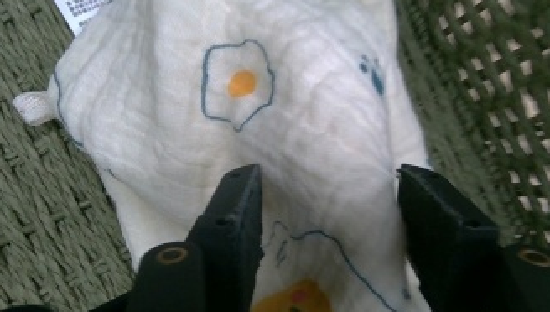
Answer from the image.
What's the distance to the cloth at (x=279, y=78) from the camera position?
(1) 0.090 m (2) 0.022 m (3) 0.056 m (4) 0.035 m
(1) 0.090 m

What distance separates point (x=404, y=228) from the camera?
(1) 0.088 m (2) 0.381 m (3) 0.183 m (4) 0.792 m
(1) 0.088 m

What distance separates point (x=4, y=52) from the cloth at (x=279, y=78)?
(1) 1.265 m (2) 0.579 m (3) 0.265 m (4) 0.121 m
(4) 0.121 m

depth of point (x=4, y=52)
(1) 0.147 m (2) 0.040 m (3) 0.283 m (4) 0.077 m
(1) 0.147 m

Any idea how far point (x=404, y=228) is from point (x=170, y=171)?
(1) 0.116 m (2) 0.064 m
(2) 0.064 m

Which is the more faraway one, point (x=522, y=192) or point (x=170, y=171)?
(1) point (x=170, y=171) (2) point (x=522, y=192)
(2) point (x=522, y=192)

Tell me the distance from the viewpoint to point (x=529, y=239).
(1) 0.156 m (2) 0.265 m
(1) 0.156 m

